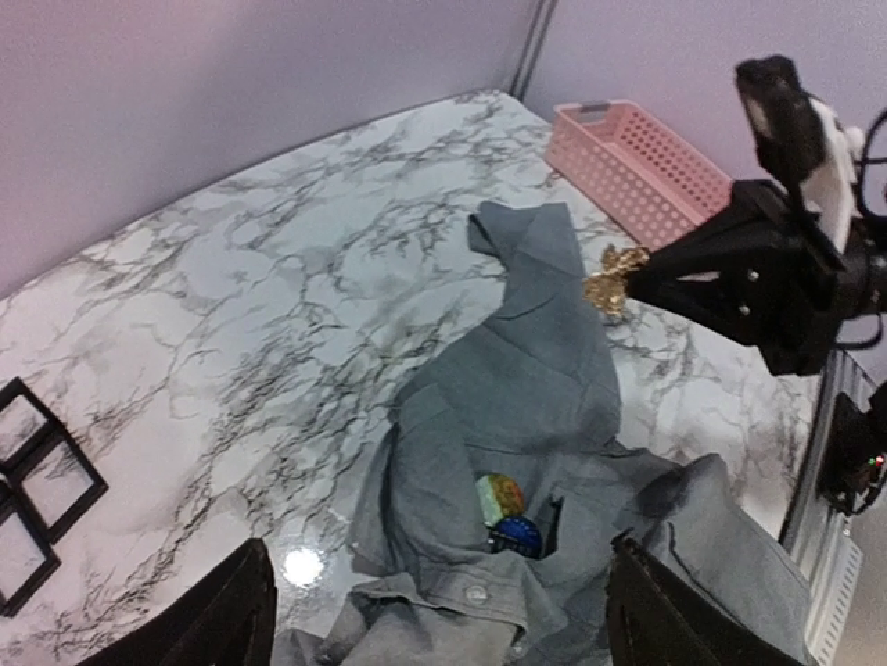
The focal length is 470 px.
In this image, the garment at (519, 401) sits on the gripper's right.
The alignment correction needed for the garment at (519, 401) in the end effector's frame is 6.6 cm right and 13.7 cm down.
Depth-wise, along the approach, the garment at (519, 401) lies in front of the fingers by 26.9 cm.
